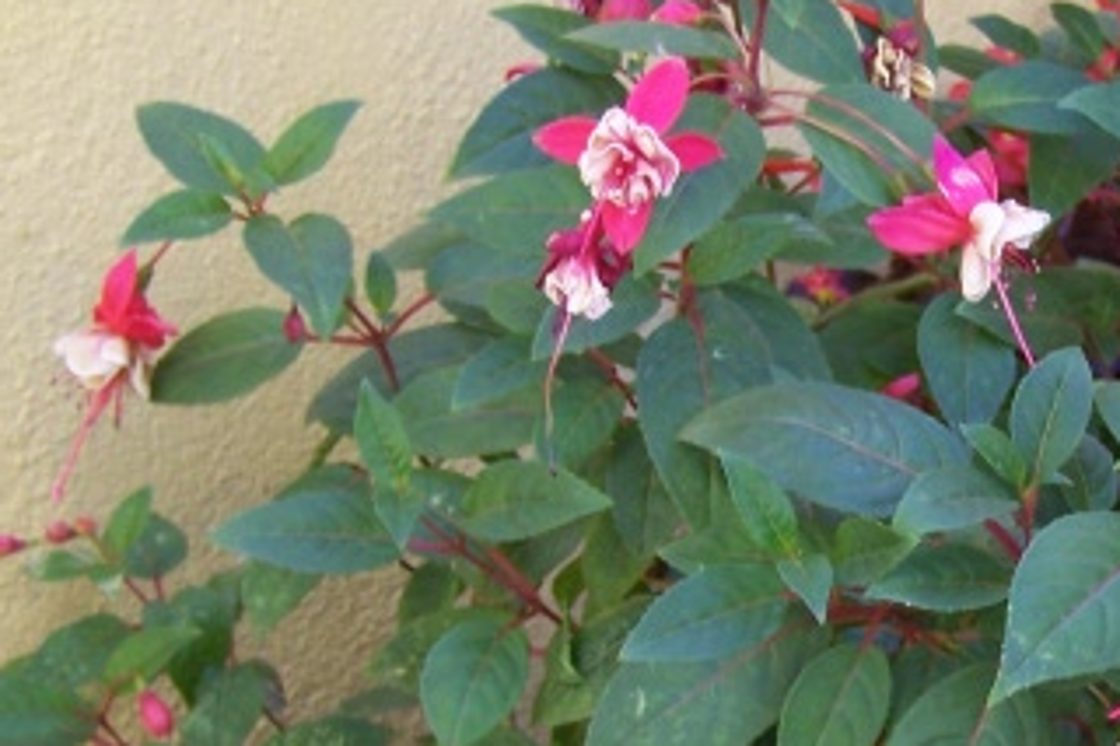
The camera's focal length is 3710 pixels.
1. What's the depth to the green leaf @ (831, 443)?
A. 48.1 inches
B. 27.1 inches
A
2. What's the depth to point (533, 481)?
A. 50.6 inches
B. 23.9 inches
A
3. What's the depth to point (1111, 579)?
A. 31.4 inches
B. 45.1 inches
B
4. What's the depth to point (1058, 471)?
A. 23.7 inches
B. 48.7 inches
B
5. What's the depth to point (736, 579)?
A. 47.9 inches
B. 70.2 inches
A
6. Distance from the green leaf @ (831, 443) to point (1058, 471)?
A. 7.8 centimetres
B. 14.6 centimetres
A
